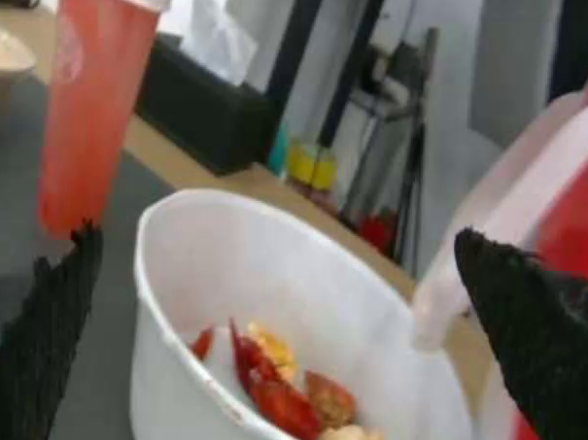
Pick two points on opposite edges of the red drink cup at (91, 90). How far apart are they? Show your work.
Real size: about 6.8 cm
Opposite edges: (49, 86), (136, 96)
Size in the image = sqrt((136 - 49)^2 + (96 - 86)^2) = 88 px
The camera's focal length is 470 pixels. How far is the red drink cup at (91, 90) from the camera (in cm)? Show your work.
Distance from the camera = focal length * real size / size in the image = 470 * 6.8 / 88 = 36.3 cm
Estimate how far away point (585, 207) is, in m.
0.204
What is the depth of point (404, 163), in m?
2.520
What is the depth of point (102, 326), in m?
0.376
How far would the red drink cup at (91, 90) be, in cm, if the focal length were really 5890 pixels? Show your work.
Distance from the camera = focal length * real size / size in the image = 5890 * 6.8 / 88 = 455.1 cm
